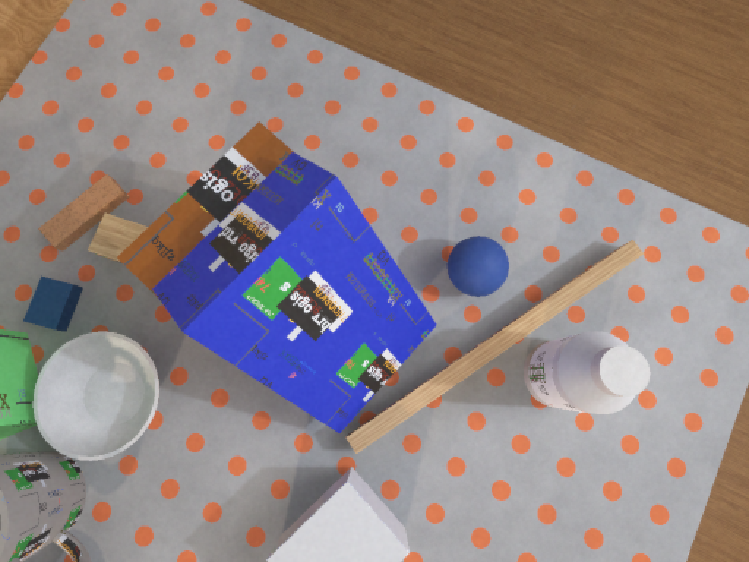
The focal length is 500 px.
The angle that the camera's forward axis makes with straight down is 12 deg.
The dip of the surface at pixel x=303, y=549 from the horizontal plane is 0 deg.
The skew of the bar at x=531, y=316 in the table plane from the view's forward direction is 58 deg.
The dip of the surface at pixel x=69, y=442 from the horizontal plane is 63 deg.
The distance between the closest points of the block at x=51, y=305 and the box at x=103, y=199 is 26 mm.
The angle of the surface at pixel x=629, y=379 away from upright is 90 deg.
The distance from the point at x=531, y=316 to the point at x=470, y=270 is 66 mm.
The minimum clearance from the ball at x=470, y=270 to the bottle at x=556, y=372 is 56 mm.
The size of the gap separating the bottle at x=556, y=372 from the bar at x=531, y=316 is 14 mm.
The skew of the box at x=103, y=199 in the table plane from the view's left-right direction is 43 deg.
